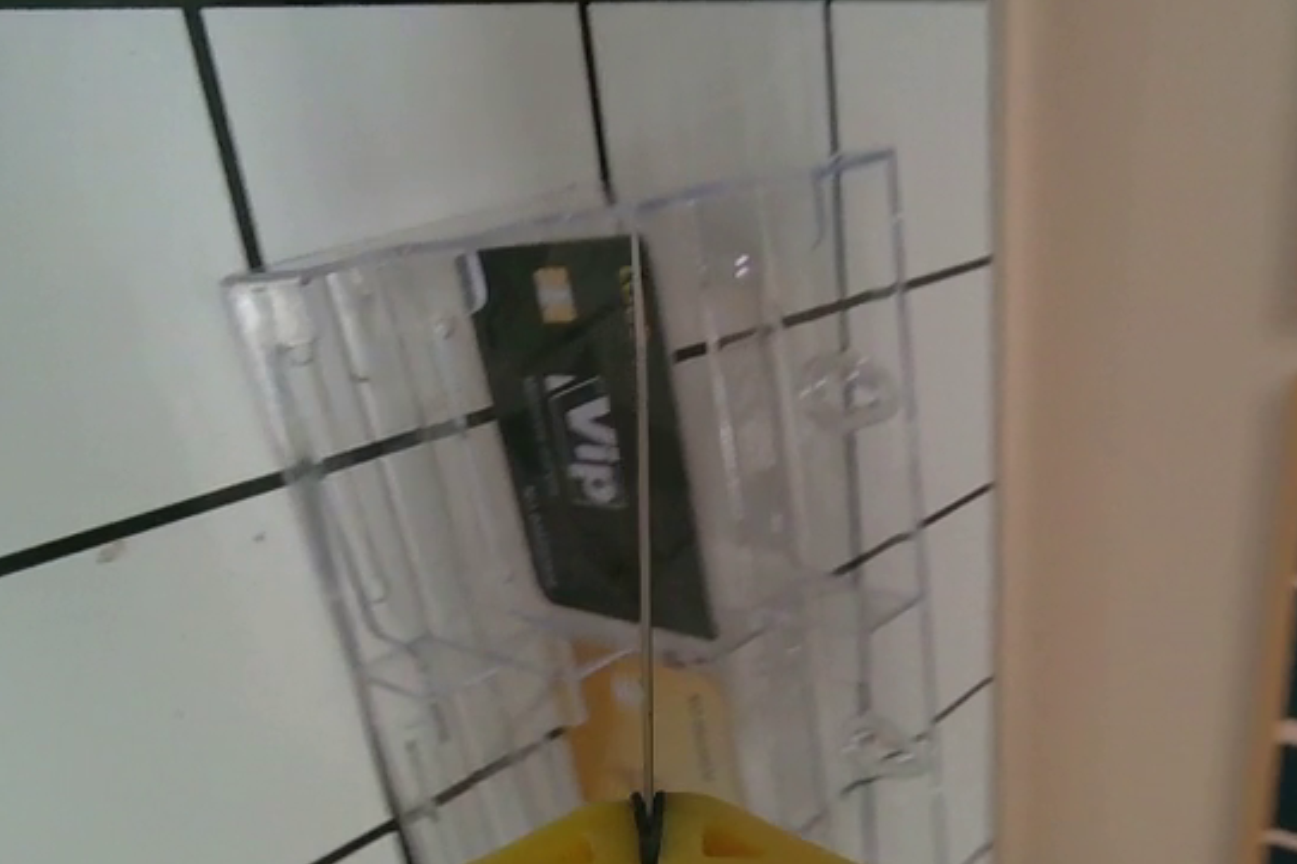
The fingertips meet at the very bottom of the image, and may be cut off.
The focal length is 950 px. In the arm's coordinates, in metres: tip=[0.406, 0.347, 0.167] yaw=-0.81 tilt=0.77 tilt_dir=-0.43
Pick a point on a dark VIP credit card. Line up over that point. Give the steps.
Dark VIP credit card: pixel (558, 314)
Going straight down, the gripper lands at: (176, 571)
Offset right in the picture ≈ 0.065 m
Offset up in the picture ≈ 0.052 m
Picture right, in the arm's axes = (cos(yaw), sin(yaw)) = (cos(-0.81), sin(-0.81)) = (0.689, -0.724)
Picture up, in the arm's axes = (-sin(yaw), cos(yaw)) = (0.724, 0.689)
Move = offset right × picture right + offset up × picture up = 0.065 × (0.689, -0.724) + 0.052 × (0.724, 0.689) = (0.082, -0.011) m
Target = tip + move = (0.406, 0.347) + (0.082, -0.011) = (0.488, 0.336) m
Distance to move = √(0.082² + (-0.011)²) = 0.083 m
Lined up before the move (within 0.02 m)? 0.083 ≥ 0.02, so no
